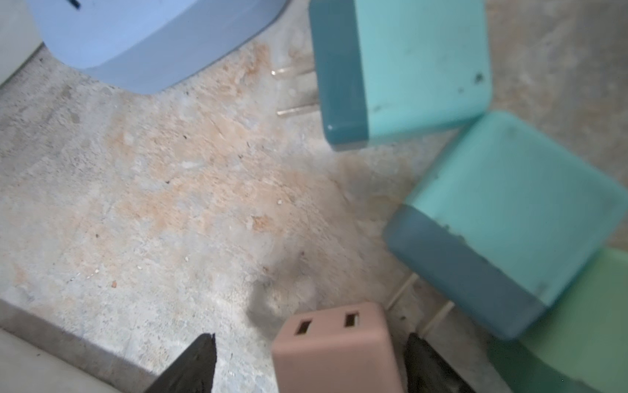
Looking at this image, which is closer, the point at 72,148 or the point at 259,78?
the point at 259,78

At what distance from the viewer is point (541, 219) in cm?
6.5

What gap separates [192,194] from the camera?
0.367ft

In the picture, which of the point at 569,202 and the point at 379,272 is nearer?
the point at 569,202

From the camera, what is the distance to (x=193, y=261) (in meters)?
0.11

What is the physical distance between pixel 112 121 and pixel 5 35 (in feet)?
0.18

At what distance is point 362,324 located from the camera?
73 mm

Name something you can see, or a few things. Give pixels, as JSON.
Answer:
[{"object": "pink plug", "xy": [335, 354]}]

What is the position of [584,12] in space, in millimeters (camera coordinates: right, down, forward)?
(83, -53, 84)

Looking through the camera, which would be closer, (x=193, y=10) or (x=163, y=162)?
(x=193, y=10)

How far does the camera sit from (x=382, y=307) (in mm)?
94

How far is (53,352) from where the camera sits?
13.3cm

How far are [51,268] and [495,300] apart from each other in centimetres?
20.5

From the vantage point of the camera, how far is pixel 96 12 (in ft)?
0.27

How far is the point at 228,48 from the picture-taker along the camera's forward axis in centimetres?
10.0

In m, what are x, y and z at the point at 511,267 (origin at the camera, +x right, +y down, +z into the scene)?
(0.050, 0.017, 0.065)

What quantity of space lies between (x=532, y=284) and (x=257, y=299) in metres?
0.09

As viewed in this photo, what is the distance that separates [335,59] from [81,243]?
5.97 inches
